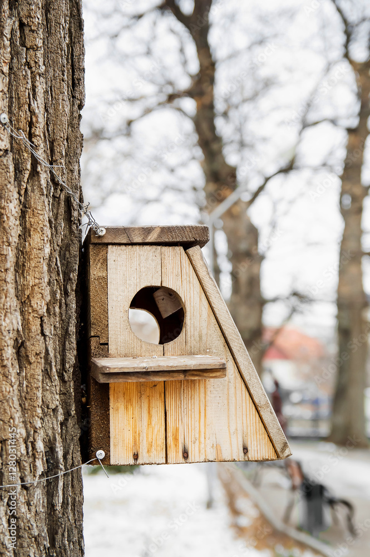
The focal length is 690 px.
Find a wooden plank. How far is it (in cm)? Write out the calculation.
Position in the image: (123, 342)
Endpoints: (128, 247), (138, 462)
Apparent span = sqrt((138 - 128)^2 + (462 - 247)^2) = 215 px
Real span ≈ 25.7 cm
Distance from the camera = focal length * real span / apparent span = 690 * 25.7 / 215 = 82.5 cm
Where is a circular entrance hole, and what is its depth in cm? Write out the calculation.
Position in the image: (157, 314)
Endpoints: (147, 286), (166, 343)
Apparent span = sqrt((166 - 147)^2 + (343 - 286)^2) = 60 px
Real span ≈ 8.9 cm
Distance from the camera = focal length * real span / apparent span = 690 * 8.9 / 60 = 102.3 cm
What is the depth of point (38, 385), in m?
0.75
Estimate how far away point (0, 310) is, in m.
0.73
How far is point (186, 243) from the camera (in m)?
0.86
